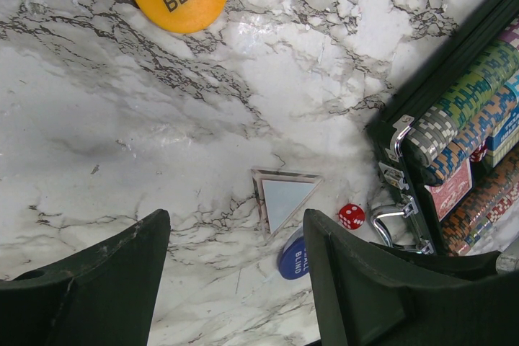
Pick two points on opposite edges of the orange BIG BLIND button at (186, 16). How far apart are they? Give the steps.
Real span: about 3.4 cm
Edges: (147, 16), (218, 16)
Apparent span = 218 - 147 = 71 px
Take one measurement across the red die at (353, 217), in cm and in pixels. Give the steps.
Real span: about 2.3 cm
Edges: (343, 207), (361, 225)
Apparent span = sqrt((361 - 343)^2 + (225 - 207)^2) = 25 px
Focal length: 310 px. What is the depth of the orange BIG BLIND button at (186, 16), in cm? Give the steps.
Distance = focal length * real span / apparent span = 310 * 3.4 / 71 = 14.8 cm
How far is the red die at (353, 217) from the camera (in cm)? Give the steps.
Distance = focal length * real span / apparent span = 310 * 2.3 / 25 = 28.5 cm
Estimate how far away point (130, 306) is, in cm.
9.8
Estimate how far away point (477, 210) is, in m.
0.36
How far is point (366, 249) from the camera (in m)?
0.09
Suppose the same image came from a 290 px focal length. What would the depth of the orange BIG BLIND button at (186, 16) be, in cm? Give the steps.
Distance = focal length * real span / apparent span = 290 * 3.4 / 71 = 13.9 cm
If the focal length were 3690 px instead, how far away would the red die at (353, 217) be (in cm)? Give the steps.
Distance = focal length * real span / apparent span = 3690 * 2.3 / 25 = 339.5 cm
